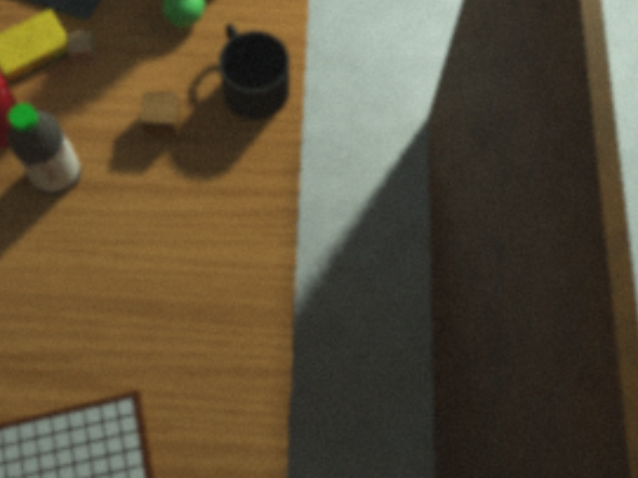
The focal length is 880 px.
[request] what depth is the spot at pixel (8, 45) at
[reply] The distance from the camera to the spot at pixel (8, 45) is 1.170 m.
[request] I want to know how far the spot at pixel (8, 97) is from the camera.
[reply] In this image, the depth of the spot at pixel (8, 97) is roughly 1.079 m.
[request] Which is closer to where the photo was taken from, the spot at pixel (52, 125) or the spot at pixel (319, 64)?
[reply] Of the spot at pixel (52, 125) and the spot at pixel (319, 64), the camera is closer to the spot at pixel (52, 125).
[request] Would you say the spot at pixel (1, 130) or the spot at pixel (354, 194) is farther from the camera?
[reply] Given the spot at pixel (1, 130) and the spot at pixel (354, 194), the farther one from the lens is the spot at pixel (354, 194).
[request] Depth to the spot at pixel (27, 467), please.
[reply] The distance between the lens and the spot at pixel (27, 467) is 0.999 m.
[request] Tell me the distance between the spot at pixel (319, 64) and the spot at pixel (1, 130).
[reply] The distance from the spot at pixel (319, 64) to the spot at pixel (1, 130) is 0.982 m.
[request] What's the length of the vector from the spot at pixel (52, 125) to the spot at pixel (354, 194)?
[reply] Measured point to point, the spot at pixel (52, 125) and the spot at pixel (354, 194) are 0.919 m apart.
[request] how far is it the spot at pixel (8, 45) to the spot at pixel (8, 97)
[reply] From the spot at pixel (8, 45) to the spot at pixel (8, 97) it is 0.131 m.
